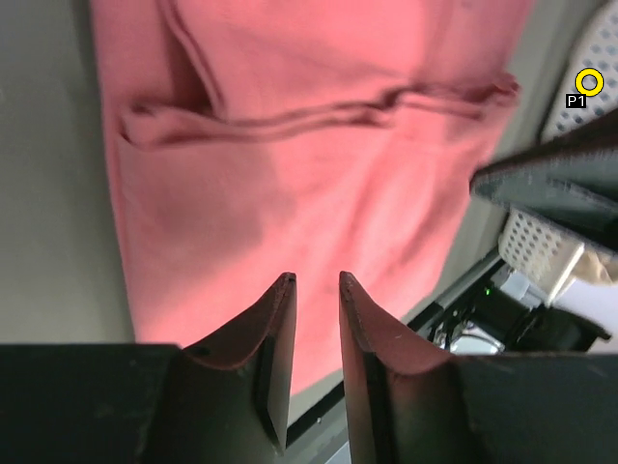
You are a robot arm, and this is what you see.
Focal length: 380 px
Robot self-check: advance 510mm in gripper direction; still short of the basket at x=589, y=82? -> nope
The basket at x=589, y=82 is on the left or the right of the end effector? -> right
